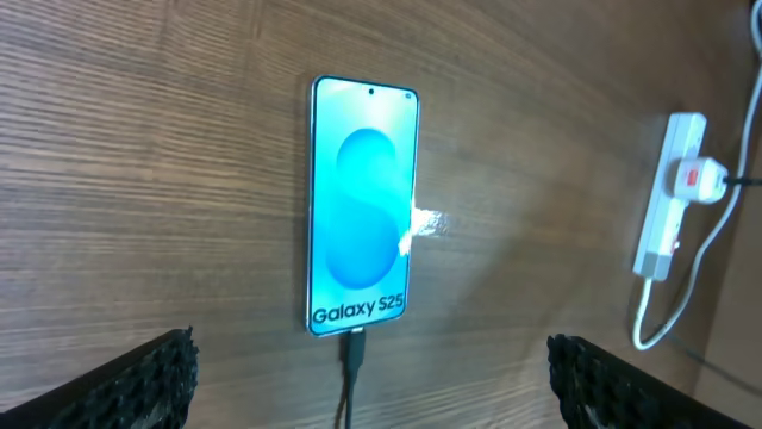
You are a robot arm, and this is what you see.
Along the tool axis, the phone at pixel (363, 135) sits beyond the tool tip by 14 cm.
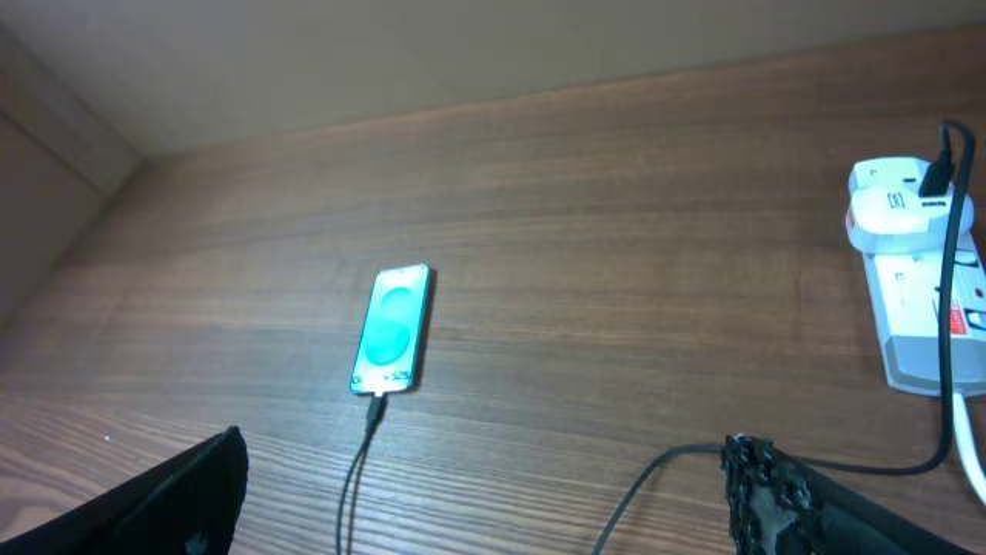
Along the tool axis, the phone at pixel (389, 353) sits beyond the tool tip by 35 cm.
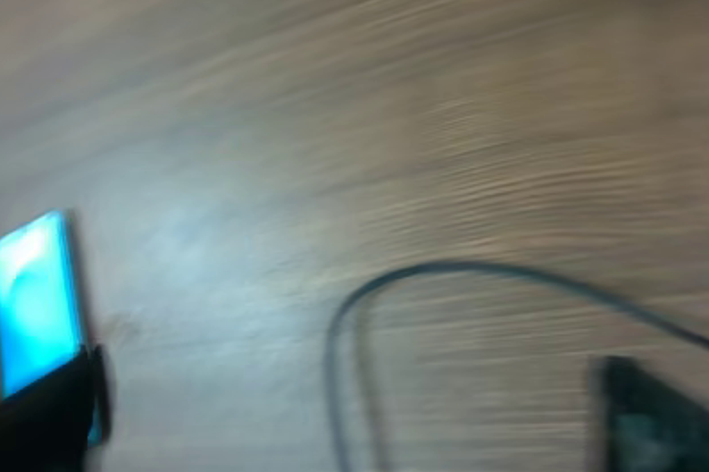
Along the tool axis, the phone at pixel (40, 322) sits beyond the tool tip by 21 cm.
